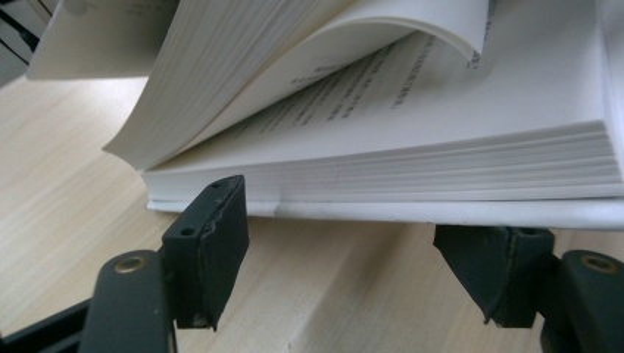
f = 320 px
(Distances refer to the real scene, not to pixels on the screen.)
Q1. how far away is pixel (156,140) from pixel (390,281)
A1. approximately 12.9 cm

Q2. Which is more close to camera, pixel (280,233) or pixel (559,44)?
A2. pixel (559,44)

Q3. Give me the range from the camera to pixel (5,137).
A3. approximately 28.3 cm

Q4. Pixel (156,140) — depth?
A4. approximately 15.4 cm

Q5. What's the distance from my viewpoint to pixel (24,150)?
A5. approximately 26.3 cm

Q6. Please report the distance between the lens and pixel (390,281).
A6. approximately 14.4 cm

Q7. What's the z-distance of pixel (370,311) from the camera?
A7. approximately 13.8 cm

